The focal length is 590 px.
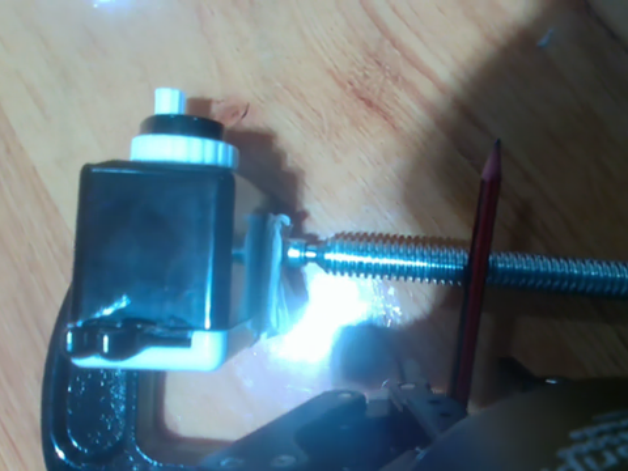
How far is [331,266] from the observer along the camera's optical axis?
0.724 feet

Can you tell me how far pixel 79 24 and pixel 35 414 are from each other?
0.166 meters

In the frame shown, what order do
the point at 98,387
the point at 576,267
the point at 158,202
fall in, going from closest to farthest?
1. the point at 158,202
2. the point at 576,267
3. the point at 98,387

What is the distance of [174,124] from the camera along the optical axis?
0.182 m

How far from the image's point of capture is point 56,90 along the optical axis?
0.863ft

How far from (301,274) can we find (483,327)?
0.255 ft

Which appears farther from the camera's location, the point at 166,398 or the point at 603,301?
the point at 166,398

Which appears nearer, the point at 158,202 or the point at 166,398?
the point at 158,202

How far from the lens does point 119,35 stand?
0.261m

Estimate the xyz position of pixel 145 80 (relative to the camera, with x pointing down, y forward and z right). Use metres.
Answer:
(-0.066, 0.258, -0.071)

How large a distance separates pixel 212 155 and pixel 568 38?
0.516ft

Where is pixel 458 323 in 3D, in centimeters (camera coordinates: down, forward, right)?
(3.6, 23.7, 5.9)

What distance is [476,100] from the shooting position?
24.0 centimetres

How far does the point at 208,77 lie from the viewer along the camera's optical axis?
0.255 meters

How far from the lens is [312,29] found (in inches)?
9.86

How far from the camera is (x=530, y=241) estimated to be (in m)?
0.234

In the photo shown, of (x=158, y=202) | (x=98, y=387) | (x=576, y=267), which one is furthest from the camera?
(x=98, y=387)

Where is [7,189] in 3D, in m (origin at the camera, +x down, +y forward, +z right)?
(-0.020, 0.264, -0.130)

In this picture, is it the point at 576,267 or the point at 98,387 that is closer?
the point at 576,267

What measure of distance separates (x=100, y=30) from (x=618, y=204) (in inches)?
8.98

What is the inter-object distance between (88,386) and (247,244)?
10.0cm

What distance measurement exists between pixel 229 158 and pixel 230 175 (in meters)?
0.013

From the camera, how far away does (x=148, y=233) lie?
0.549ft
